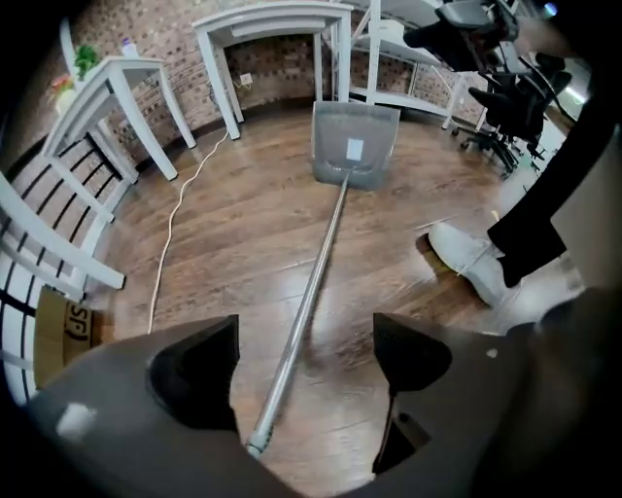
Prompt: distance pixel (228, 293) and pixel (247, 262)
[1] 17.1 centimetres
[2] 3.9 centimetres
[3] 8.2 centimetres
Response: [3] 8.2 centimetres

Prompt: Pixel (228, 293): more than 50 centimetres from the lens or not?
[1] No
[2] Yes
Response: [1] No

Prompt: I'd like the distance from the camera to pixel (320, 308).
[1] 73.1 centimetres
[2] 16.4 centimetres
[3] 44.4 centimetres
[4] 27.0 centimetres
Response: [4] 27.0 centimetres

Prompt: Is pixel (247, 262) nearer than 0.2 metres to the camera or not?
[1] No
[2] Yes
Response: [1] No

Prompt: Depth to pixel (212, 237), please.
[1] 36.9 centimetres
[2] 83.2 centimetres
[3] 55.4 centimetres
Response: [1] 36.9 centimetres

